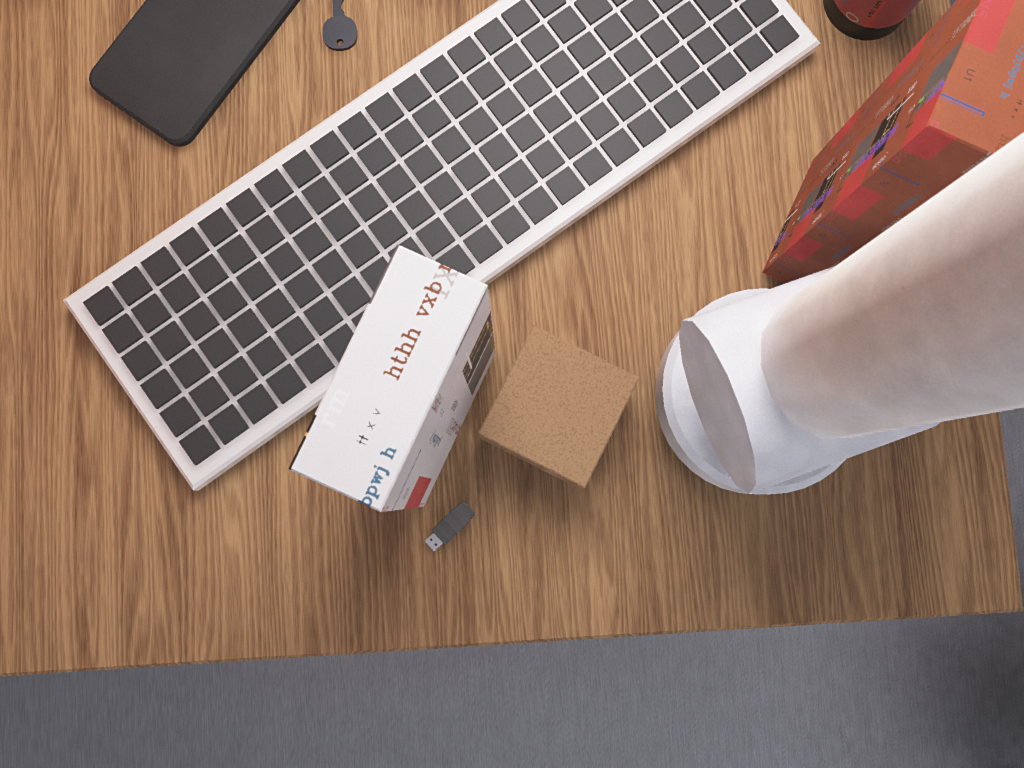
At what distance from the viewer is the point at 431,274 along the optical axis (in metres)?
0.367

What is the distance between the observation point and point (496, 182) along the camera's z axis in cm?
53.7

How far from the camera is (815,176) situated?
1.699ft

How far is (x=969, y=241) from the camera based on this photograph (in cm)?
21.6

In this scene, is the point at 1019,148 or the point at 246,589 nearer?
the point at 1019,148

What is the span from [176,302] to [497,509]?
0.692 ft

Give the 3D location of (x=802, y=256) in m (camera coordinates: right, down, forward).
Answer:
(0.150, -0.066, 0.497)

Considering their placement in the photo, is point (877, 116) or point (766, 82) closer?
point (877, 116)

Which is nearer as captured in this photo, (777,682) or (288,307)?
(288,307)

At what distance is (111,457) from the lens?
537mm

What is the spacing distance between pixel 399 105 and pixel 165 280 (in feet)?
0.537

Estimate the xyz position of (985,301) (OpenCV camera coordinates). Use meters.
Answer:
(0.106, -0.018, 0.214)

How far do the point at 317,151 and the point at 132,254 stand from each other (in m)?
0.118

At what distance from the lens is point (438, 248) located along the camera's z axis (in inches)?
20.98

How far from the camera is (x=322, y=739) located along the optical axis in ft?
4.570

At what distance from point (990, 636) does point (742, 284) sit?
1.119 meters

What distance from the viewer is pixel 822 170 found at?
50.4 centimetres

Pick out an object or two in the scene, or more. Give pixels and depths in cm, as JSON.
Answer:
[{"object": "box", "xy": [401, 386], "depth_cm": 36.2}, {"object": "plug", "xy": [450, 525], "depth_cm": 52.7}]
